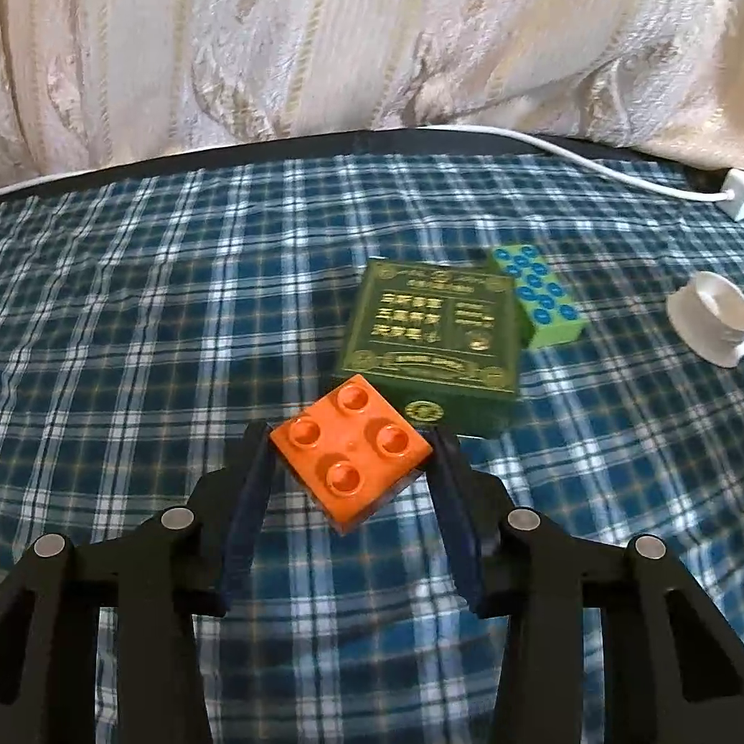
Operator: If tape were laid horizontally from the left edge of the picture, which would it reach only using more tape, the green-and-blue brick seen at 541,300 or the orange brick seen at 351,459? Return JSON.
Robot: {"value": "the green-and-blue brick"}
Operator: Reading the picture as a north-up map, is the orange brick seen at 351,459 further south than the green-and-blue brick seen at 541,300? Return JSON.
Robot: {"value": "yes"}
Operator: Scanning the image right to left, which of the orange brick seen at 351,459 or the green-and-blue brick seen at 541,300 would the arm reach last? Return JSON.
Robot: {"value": "the orange brick"}
